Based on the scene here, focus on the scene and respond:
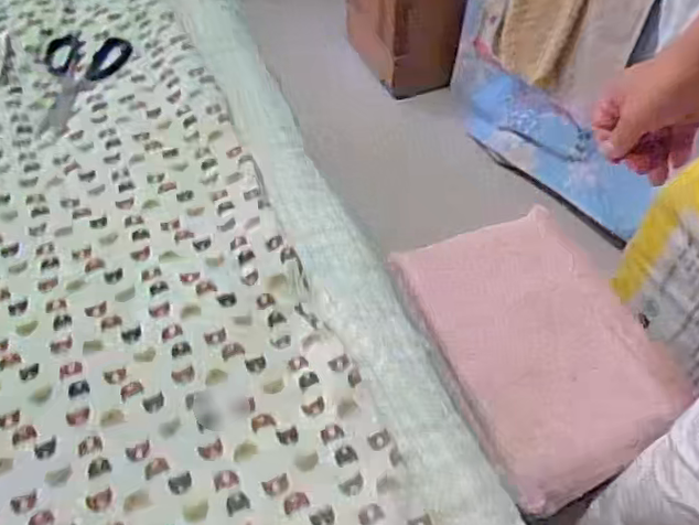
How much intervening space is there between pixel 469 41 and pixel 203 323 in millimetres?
1031

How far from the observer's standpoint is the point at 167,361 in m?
0.55

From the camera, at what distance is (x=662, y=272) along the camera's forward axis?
3.202ft

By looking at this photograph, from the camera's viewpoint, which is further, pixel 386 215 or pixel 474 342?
pixel 386 215

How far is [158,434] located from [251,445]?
75 mm

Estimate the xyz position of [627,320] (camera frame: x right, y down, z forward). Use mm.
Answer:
(324, 67, 768)

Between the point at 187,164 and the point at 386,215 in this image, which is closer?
the point at 187,164

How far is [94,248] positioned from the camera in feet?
2.06

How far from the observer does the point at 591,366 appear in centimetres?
72.6

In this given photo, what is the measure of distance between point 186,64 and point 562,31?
77.4 centimetres

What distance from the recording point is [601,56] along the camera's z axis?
1.17 meters

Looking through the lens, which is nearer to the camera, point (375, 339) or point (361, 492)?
point (361, 492)

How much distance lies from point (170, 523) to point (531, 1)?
1118 mm

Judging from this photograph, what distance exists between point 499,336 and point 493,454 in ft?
0.45

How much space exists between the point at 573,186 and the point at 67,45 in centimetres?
97.6

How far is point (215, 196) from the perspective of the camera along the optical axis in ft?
2.20

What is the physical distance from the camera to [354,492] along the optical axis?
486mm

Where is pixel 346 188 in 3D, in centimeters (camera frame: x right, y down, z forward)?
(-0.6, -16.8, 149.4)

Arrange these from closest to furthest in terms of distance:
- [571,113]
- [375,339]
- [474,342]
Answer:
1. [375,339]
2. [474,342]
3. [571,113]

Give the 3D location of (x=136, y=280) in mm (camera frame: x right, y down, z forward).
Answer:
(-196, 17, 607)

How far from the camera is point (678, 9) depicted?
0.98 m

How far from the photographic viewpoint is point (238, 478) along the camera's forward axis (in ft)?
1.62

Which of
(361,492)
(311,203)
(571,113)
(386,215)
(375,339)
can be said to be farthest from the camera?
(386,215)
